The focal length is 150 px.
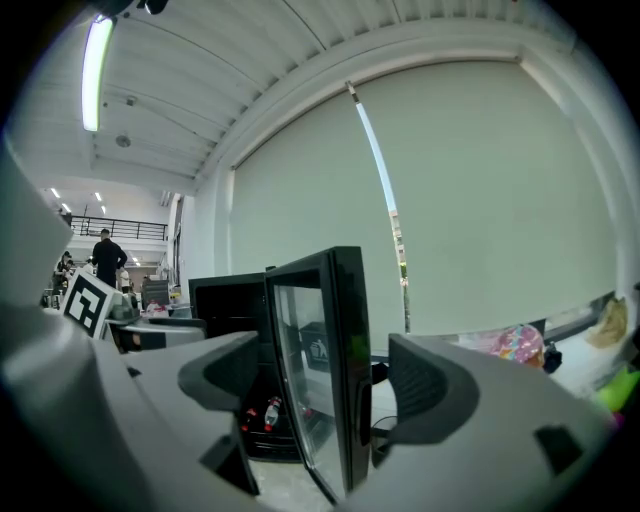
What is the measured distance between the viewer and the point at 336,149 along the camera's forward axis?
97.2cm

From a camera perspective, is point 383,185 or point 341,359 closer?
point 341,359

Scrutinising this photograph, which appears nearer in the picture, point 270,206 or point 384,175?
point 384,175

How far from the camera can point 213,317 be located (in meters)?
0.52

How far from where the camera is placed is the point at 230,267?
5.486 feet

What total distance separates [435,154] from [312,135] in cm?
97.6

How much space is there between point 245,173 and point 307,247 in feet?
4.54

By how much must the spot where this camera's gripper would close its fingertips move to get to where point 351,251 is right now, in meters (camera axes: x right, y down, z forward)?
(0.037, -0.059, 0.040)

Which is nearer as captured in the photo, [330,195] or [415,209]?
[415,209]

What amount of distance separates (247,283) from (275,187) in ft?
3.67

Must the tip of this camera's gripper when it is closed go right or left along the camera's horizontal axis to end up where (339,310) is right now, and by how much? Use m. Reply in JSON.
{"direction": "right", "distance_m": 0.024}

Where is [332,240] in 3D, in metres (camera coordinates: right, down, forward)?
(0.078, -0.109, 0.984)

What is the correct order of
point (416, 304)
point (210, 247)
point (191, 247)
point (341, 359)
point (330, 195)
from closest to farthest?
point (341, 359) → point (416, 304) → point (330, 195) → point (210, 247) → point (191, 247)

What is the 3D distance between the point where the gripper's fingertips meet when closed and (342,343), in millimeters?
47

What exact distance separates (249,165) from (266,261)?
1.25m

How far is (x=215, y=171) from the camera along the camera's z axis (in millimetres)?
1705

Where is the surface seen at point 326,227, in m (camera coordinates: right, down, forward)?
(0.040, -0.201, 1.008)

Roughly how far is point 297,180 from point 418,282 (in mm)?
1133

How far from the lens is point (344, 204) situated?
3.090 ft

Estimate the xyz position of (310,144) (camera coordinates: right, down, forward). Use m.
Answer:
(-0.085, -0.953, 1.101)

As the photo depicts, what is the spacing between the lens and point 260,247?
1.38 metres

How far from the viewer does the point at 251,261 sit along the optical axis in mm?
1452

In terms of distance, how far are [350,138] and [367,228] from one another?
692mm

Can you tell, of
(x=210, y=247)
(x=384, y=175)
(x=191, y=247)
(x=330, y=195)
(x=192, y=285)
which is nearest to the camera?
(x=192, y=285)

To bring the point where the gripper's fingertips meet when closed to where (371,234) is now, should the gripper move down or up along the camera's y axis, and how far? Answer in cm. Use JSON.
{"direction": "up", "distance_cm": 18.5}

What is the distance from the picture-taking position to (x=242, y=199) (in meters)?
1.60

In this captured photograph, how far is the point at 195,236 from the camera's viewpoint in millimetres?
2004
